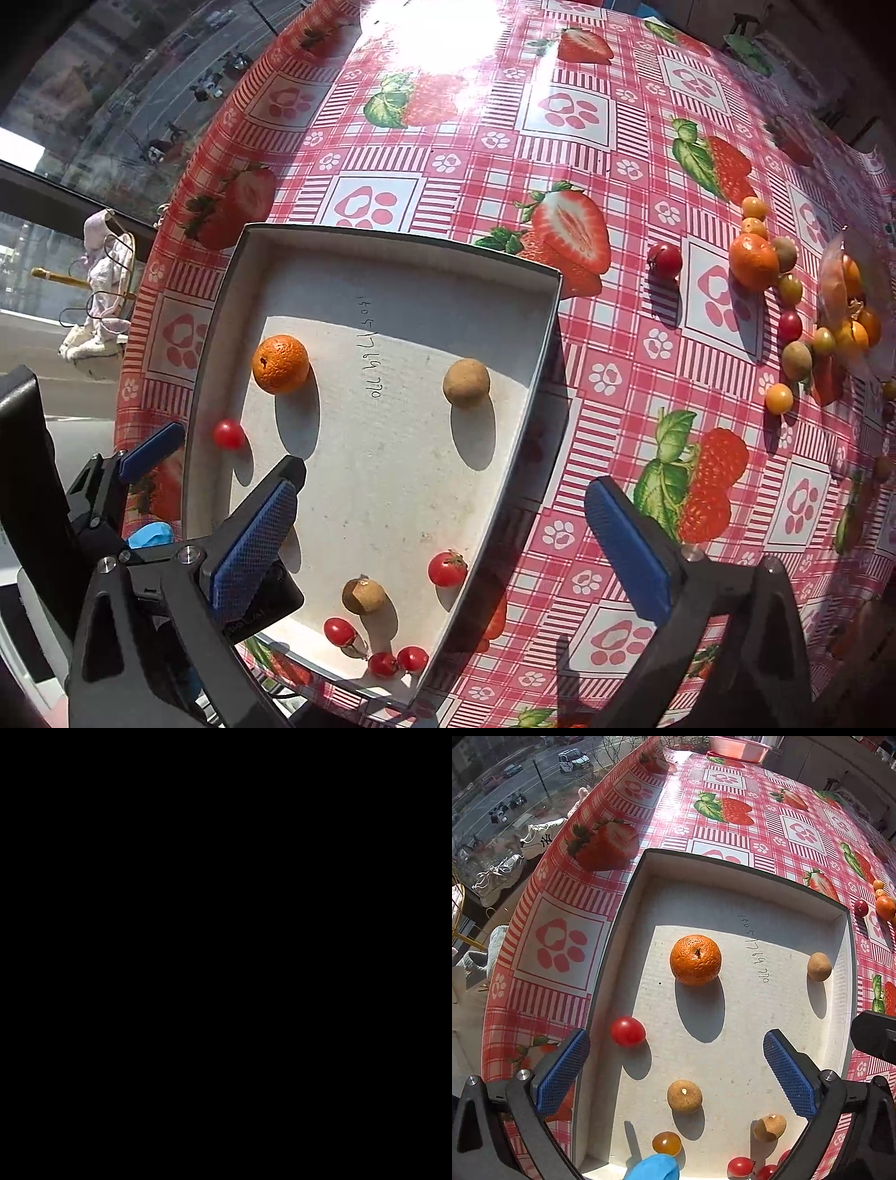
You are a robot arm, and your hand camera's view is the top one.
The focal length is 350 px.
sensor-to-shallow white tray located at (392, 241) distance: 177 mm
the tan longan located at (466, 381) width across: 24 mm
distant one of the red cherry tomato located at (228, 434), the tan longan located at (466, 381): The red cherry tomato
